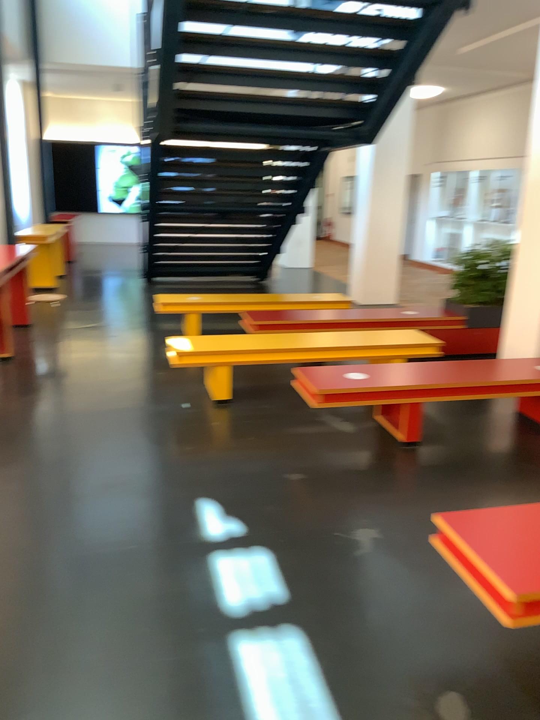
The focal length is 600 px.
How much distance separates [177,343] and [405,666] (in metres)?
3.14

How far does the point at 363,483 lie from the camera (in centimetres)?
347

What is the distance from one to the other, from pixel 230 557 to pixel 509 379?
2.41 meters

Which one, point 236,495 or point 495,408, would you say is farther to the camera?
point 495,408

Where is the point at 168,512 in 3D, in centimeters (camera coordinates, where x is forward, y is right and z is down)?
(310, -52, 83)

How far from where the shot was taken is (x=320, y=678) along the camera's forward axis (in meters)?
2.08

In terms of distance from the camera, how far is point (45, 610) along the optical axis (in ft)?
7.70

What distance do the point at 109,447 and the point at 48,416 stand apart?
73 cm

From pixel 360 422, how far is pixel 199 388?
1.36 m

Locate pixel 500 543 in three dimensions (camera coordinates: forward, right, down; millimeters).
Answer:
(2092, 810, 667)

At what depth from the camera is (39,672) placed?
2.05m

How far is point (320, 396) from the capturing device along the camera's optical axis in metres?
3.80

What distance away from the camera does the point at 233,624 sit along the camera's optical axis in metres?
2.31

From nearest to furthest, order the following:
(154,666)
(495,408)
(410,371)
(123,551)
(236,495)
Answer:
(154,666) → (123,551) → (236,495) → (410,371) → (495,408)

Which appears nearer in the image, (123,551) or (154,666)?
(154,666)

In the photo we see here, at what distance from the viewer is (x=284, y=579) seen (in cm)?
259

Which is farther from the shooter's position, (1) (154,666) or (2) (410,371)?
(2) (410,371)

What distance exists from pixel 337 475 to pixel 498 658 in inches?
59.4

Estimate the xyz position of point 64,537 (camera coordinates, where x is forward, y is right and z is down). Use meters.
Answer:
(2.84, -0.97, 0.88)

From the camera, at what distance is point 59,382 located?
495 centimetres

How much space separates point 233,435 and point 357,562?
1.55 m

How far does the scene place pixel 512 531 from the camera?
2.14 m

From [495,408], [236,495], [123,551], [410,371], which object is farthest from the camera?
[495,408]
